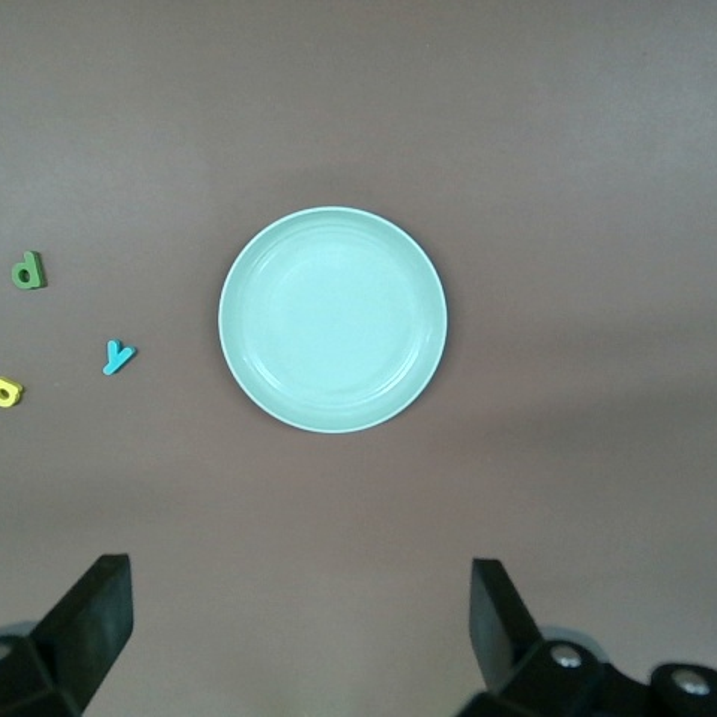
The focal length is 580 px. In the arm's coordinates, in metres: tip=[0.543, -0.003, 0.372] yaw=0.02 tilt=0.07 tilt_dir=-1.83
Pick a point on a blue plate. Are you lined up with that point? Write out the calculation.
Blue plate: pixel (332, 314)
Going straight down, the gripper lands at: (336, 350)
Gap right in the image ≈ -0.003 m
Gap up in the image ≈ 0.033 m
Image right, in the arm's axes = (cos(yaw), sin(yaw)) = (cos(0.02), sin(0.02)) = (1.000, 0.020)
Image up, in the arm's axes = (-sin(yaw), cos(yaw)) = (-0.020, 1.000)
Move = gap right * image right + gap up * image up = -0.003 * (1.000, 0.020) + 0.033 * (-0.020, 1.000) = (-0.004, 0.033) m
Target = tip + move = (0.543, -0.003) + (-0.004, 0.033) = (0.539, 0.030) m
Length of the move = sqrt((-0.004)^2 + 0.033^2) = 0.033 m
Lined up (within 0.02 m)? 0.033 >= 0.02, so no
